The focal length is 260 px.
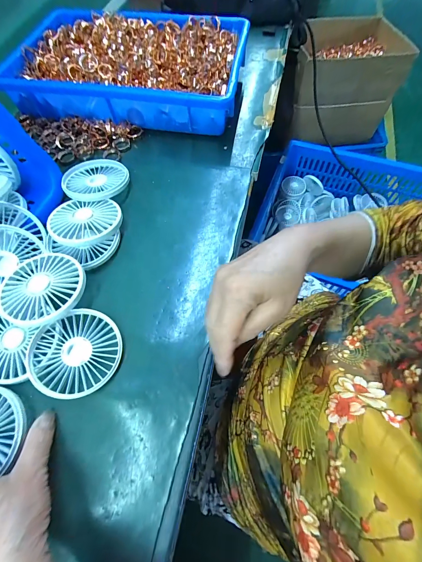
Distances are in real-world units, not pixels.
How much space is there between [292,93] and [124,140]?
685 millimetres

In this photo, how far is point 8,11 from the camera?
0.69 metres

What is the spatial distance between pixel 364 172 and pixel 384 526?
99.0cm

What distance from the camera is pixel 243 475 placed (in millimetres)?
356

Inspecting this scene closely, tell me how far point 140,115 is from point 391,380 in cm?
44.6

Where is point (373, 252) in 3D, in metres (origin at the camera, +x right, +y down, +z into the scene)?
(0.189, -0.033, 0.309)

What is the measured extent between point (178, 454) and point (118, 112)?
0.46 m

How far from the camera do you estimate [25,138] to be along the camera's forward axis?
0.32m

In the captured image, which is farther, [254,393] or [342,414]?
[254,393]

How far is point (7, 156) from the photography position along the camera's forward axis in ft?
1.05

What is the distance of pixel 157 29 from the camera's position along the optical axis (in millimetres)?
438

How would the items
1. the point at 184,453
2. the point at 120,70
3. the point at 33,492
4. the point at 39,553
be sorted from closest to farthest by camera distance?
1. the point at 39,553
2. the point at 33,492
3. the point at 184,453
4. the point at 120,70

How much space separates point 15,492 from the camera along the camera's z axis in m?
0.19

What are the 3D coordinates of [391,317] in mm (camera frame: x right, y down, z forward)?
(145, 29, 212)

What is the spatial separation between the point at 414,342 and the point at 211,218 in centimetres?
25.3

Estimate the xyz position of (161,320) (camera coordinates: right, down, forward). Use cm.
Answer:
(-5.6, 4.4, 29.7)

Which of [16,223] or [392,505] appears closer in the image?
[392,505]

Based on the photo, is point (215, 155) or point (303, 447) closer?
point (303, 447)

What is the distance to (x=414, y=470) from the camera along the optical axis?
13.5cm

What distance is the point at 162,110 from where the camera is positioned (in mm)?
383

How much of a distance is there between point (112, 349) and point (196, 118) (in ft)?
1.10

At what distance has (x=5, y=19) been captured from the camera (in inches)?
27.38

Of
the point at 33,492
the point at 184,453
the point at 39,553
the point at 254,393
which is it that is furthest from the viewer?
the point at 254,393
